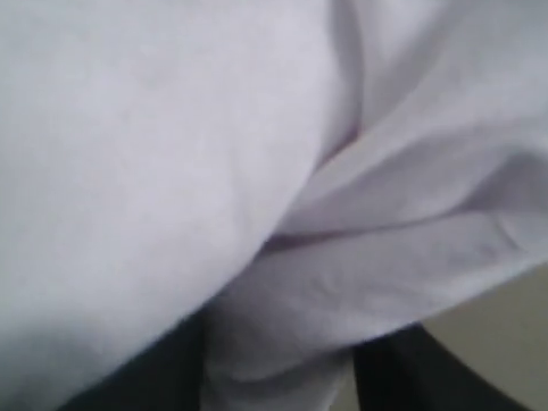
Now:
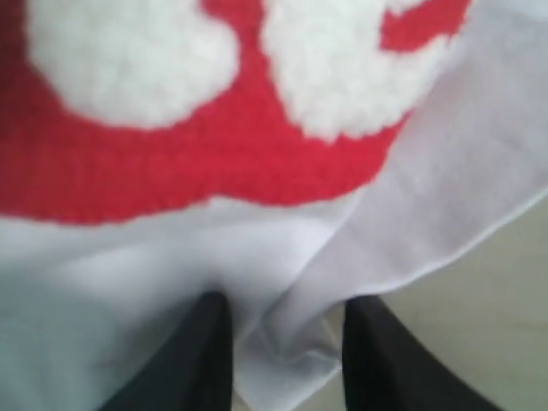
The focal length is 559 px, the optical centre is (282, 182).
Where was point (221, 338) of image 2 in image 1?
on the gripper
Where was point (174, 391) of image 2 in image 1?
on the gripper
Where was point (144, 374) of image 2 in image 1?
on the gripper
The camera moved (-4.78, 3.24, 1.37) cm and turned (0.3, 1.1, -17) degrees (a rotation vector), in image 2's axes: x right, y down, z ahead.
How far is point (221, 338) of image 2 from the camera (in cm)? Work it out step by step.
Same point in image 1: it moves with the camera, so can't triangulate
Depth by eye ~ 10.1 cm
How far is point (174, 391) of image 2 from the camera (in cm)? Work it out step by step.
Same point in image 1: it moves with the camera, so can't triangulate
Depth by eye ~ 7.9 cm
